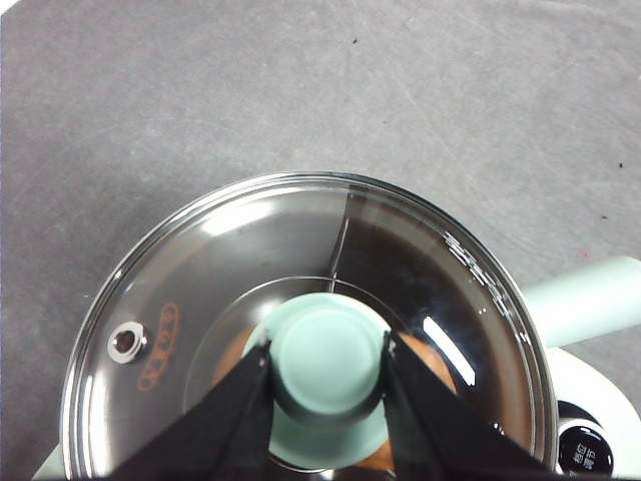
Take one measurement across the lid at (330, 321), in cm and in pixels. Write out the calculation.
Actual size ≈ 15.4 cm
Endpoints: (83, 327), (526, 317)
Apparent size = sqrt((526 - 83)^2 + (327 - 317)^2) = 443 px
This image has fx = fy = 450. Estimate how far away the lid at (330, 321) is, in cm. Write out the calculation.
Depth = focal length * actual size / apparent size = 450 * 15.4 / 443 = 15.6 cm
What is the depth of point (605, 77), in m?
0.399
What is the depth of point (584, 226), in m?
0.341
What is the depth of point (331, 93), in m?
0.383
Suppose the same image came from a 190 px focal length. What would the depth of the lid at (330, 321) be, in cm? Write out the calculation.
Depth = focal length * actual size / apparent size = 190 * 15.4 / 443 = 6.6 cm
